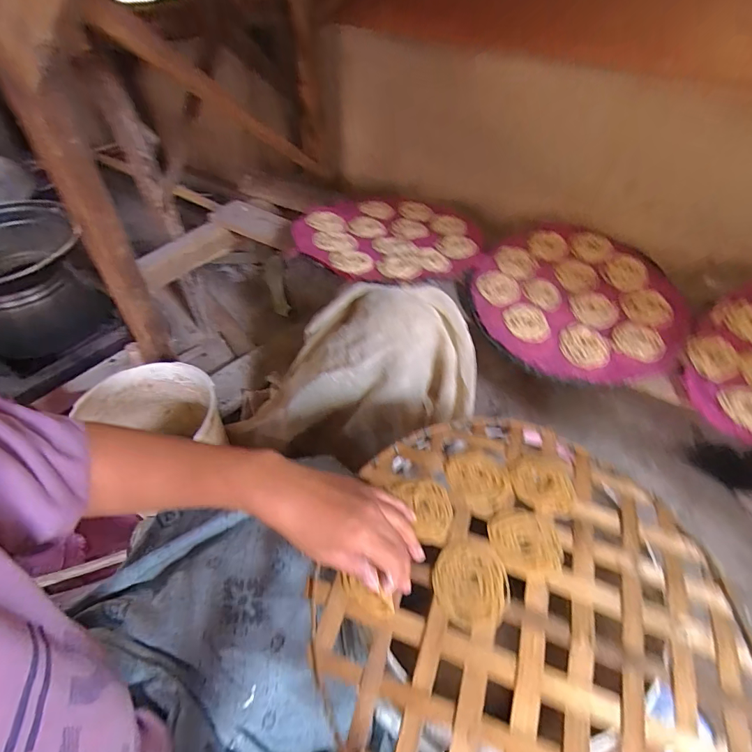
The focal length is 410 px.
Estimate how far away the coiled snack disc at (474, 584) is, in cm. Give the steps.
Opposite edges: (470, 538), (470, 630)
Physical size ~ 8.6 cm
Size in pixels = 630 - 538 = 92 px
Depth = focal length * physical size / size in pixels = 410 * 8.6 / 92 = 38.3 cm
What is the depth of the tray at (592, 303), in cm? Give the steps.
Opposite edges: (471, 303), (686, 304)
Physical size ~ 37.6 cm
Size in pixels = sqrt((686 - 471)**2 + (304 - 303)**2) = 215 px
Depth = focal length * physical size / size in pixels = 410 * 37.6 / 215 = 71.7 cm
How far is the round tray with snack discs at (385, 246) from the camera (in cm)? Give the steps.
Opposite edges: (292, 240), (482, 240)
Physical size ~ 37.3 cm
Size in pixels = 482 - 292 = 190 px
Depth = focal length * physical size / size in pixels = 410 * 37.3 / 190 = 80.5 cm
